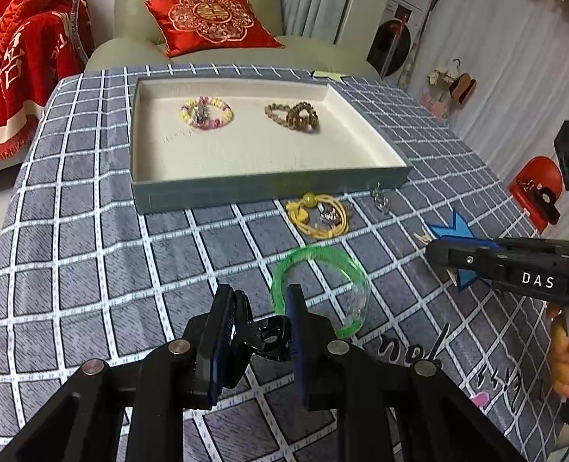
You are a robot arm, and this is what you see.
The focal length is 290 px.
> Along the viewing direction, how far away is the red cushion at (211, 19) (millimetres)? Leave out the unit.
748
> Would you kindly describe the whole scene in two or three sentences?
A table covered with a dark cloth with a light grid pattern holds a shallow grey box with a pale interior, along with a green loop, a yellow band and other small items. Black gripper fingers hold a dark object in the foreground, and another black robotic arm or gripper comes in from the right. Behind the table are a pale green sofa, a red patterned cushion and light curtains.
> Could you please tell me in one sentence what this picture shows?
A black robot gripper reaches over a table with a checked cloth, where an open box and several small accessories are laid out.
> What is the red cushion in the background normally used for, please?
Comfort or decoration on a seat.
